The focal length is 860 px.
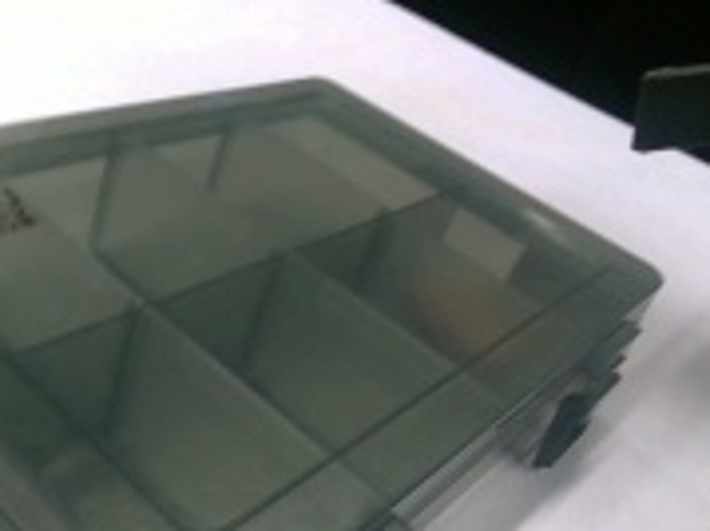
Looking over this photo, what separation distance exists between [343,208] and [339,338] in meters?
0.065

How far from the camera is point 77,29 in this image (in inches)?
15.94

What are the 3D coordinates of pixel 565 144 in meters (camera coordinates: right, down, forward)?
(0.109, -0.063, 0.491)

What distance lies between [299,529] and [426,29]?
496mm

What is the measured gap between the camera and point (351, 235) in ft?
0.770

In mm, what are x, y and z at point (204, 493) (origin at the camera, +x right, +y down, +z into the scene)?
(-24, 37, 136)

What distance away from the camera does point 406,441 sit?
166 millimetres

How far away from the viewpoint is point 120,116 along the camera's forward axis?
238mm

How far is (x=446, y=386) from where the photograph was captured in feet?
0.612

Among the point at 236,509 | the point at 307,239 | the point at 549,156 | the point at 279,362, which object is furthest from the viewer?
the point at 549,156

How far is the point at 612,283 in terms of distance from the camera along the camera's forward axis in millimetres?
257

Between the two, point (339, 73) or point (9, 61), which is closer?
point (9, 61)

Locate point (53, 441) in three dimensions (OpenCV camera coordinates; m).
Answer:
(-0.049, 0.028, 0.132)

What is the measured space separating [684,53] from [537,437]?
3.066 feet

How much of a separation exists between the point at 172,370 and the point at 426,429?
2.01 inches

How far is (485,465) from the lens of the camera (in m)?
0.218

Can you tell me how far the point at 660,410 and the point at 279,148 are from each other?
152mm

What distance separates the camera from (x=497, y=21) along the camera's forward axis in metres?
1.196

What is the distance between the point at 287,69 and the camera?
1.485ft

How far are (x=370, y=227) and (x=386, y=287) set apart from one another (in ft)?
0.098

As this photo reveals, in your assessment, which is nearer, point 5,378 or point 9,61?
point 5,378

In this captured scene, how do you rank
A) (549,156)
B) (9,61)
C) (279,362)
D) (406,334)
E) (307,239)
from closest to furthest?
(279,362) < (406,334) < (307,239) < (9,61) < (549,156)

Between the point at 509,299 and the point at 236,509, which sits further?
the point at 509,299
